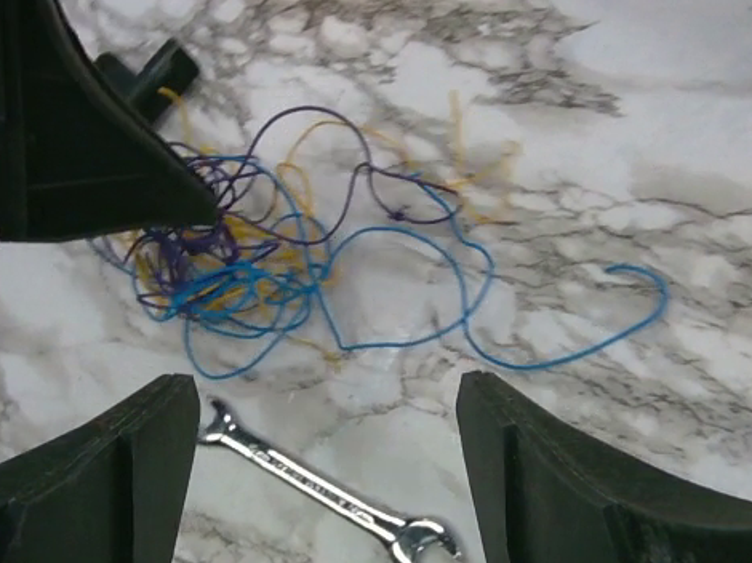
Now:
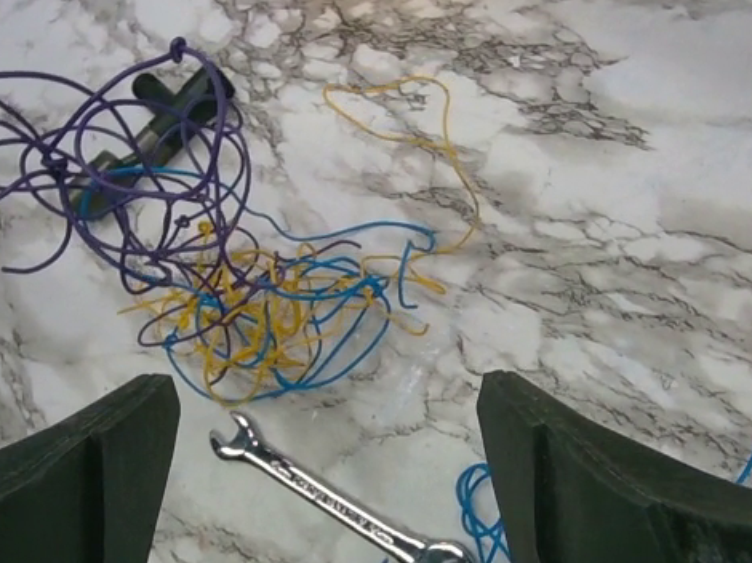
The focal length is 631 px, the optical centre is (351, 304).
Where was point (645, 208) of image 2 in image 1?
[618, 176]
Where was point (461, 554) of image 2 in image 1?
[441, 530]
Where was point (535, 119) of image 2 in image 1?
[505, 88]
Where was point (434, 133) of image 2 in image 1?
[404, 106]
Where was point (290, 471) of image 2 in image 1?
[268, 454]
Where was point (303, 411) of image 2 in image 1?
[279, 394]
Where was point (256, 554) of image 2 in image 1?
[237, 538]
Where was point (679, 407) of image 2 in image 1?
[654, 376]
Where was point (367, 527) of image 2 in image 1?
[346, 507]
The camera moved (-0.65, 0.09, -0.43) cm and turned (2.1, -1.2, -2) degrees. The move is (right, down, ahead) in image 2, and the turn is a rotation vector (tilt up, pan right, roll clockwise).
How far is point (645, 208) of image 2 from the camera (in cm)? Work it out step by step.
Same point in image 1: (618, 176)
Lens distortion: small
Corrected for the turn = (618, 176) rotated by (-2.1, 1.2, 2) degrees = (636, 208)
Shift in x = 636 - 645 = -9 px, too small to triangulate
Estimated depth ≈ 29.9 cm
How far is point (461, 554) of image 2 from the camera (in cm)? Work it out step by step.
Same point in image 1: (441, 530)
Lens distortion: small
Corrected for the turn = (441, 530) rotated by (-2.1, 1.2, 2) degrees = (447, 561)
Shift in x = 447 - 461 = -14 px
Pixels from centre = 447 - 351 = 96 px
Depth = (focal length * move right - pixels from centre * move ahead) / shift = (631 * (-0.65) - 96 * (-0.43)) / (-14) = (-410.15 - (-41.28)) / (-14) = -368.87 / (-14) = 26.3 cm
